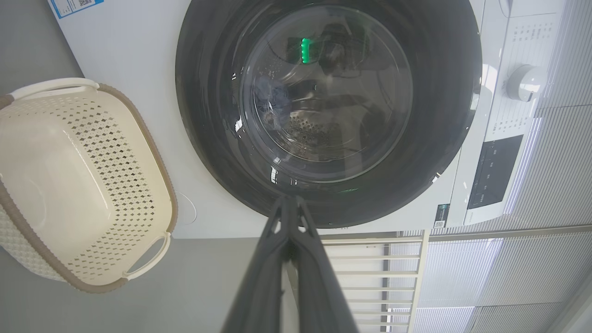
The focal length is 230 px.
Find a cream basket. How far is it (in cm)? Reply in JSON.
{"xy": [89, 204], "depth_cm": 43.5}
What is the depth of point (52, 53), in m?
0.376
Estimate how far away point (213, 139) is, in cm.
41.2
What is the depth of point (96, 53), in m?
0.387
